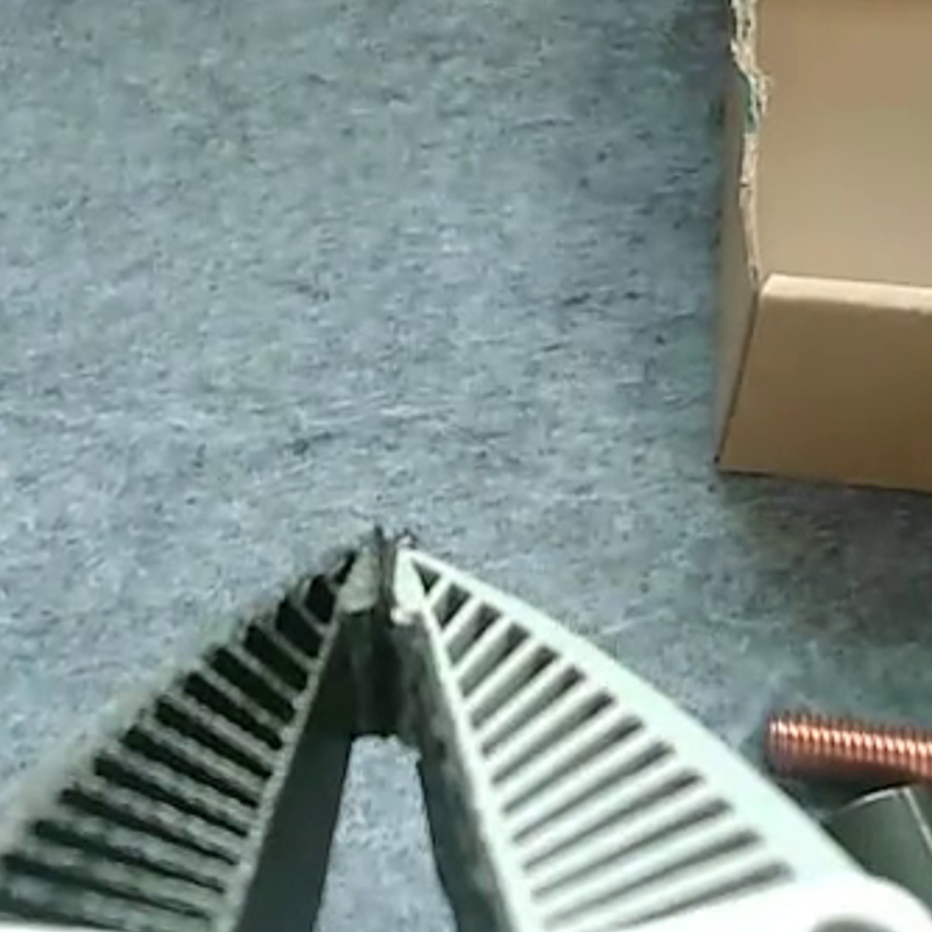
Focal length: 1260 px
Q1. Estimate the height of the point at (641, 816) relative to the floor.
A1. It's 9.8 centimetres up.

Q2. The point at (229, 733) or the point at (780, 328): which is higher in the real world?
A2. It's the point at (229, 733).

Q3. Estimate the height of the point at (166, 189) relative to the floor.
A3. Its height is 0.0 centimetres.

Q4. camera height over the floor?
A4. It's 19.2 centimetres up.

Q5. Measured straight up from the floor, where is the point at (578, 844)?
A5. It's 10.0 centimetres up.

